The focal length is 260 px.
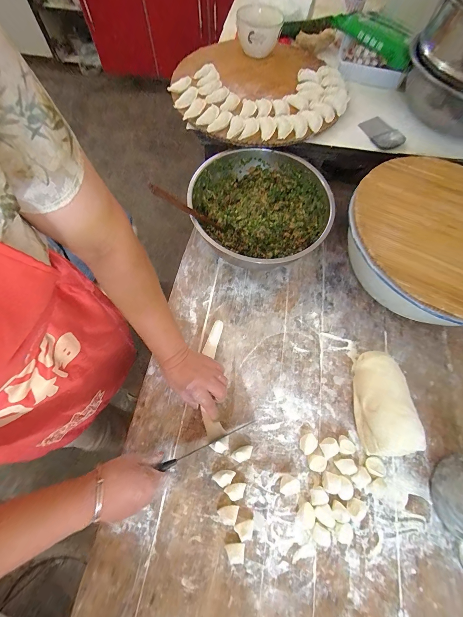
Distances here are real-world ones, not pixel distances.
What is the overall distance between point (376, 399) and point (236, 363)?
253 millimetres

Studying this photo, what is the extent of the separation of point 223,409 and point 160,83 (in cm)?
224.9

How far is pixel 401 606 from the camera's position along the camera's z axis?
389mm

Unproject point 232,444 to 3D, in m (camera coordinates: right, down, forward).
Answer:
(0.002, 0.246, 0.469)

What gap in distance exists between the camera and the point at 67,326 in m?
0.398

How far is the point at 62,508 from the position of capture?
311 millimetres

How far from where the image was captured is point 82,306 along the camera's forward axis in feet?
1.417

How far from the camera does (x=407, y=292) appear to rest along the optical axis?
42.6 centimetres

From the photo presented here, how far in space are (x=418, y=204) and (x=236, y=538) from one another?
0.675m

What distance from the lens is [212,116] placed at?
1.929 ft

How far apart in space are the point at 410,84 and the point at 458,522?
83.3 cm

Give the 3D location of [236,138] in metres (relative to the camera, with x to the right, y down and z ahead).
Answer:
(0.010, -0.382, 0.579)

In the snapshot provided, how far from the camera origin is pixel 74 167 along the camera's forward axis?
23.8 centimetres

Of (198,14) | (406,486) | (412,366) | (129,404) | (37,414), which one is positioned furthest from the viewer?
(198,14)

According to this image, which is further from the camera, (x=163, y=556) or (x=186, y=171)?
(x=186, y=171)

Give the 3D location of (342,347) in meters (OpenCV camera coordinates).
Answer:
(0.232, 0.080, 0.539)

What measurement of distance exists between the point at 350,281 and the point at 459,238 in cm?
19.9

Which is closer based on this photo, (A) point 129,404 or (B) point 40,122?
(B) point 40,122

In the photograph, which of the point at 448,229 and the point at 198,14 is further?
the point at 198,14

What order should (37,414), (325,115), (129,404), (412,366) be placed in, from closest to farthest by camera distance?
1. (37,414)
2. (412,366)
3. (325,115)
4. (129,404)

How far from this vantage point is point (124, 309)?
38.3cm

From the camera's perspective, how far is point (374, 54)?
0.617 meters

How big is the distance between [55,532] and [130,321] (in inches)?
10.41
